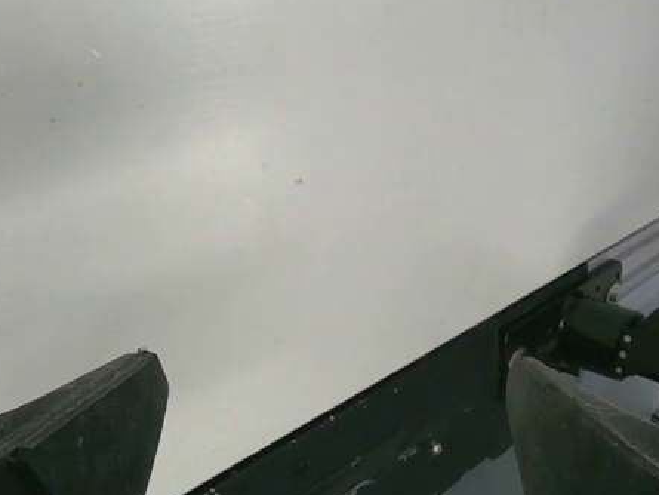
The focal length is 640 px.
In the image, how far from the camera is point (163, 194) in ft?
0.953

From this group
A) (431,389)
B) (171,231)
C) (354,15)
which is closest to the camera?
(171,231)

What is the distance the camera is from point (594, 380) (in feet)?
2.075

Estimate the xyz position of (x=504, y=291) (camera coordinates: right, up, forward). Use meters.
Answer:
(0.138, -0.035, 0.500)

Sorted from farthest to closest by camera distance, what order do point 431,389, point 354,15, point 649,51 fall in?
point 649,51 > point 431,389 > point 354,15

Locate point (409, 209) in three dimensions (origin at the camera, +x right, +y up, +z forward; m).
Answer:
(0.050, 0.023, 0.404)

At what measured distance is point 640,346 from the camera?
1.672 ft

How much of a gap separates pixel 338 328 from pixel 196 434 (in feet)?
0.342

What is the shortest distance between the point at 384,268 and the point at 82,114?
0.202 m

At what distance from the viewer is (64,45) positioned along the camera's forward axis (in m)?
0.252

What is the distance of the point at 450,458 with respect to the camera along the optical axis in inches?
19.52

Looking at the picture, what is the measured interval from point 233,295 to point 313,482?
0.482ft

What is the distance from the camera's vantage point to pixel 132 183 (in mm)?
280

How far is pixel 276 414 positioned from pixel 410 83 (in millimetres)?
207

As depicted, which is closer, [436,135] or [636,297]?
[436,135]

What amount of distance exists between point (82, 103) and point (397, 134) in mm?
185

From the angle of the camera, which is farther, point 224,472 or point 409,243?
point 409,243

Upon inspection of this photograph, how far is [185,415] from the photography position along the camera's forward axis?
0.322 metres

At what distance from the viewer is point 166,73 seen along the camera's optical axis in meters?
0.281

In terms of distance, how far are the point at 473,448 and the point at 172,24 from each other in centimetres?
39.5

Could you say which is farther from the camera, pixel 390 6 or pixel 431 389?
pixel 431 389

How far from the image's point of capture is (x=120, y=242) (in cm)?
28.2

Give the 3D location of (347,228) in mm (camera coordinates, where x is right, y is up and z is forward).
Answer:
(10, 10, 372)
